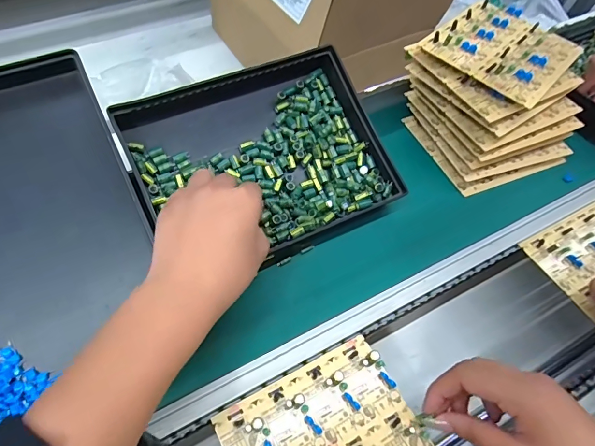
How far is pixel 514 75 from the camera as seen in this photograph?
38.3 cm

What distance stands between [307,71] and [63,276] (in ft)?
1.004

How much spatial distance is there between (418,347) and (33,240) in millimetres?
398

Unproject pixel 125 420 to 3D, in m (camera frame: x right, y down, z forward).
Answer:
(-0.079, 0.091, 0.172)

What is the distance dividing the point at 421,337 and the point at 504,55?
12.01 inches

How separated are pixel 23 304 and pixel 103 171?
0.412 feet

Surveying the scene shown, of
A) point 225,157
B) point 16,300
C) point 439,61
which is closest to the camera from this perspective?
point 16,300

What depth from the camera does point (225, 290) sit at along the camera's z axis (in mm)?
223

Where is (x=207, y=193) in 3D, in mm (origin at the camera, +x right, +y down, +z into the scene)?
(-60, -20, 249)

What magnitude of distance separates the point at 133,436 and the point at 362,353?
199 mm

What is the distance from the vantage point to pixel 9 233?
28.4 cm

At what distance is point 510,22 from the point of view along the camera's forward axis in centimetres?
44.4

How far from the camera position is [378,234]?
1.295ft

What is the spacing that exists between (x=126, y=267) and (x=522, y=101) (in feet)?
1.243

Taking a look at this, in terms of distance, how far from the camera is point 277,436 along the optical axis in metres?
0.285

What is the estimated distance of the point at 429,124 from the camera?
0.439m

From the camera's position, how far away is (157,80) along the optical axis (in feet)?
1.579

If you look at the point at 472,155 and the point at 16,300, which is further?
the point at 472,155

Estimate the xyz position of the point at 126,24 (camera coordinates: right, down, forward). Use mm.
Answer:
(-355, -412, 762)

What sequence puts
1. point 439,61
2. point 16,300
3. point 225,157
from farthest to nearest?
point 439,61
point 225,157
point 16,300

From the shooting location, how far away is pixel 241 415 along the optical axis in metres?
0.289

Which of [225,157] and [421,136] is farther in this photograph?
[421,136]

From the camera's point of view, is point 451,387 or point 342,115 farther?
point 342,115
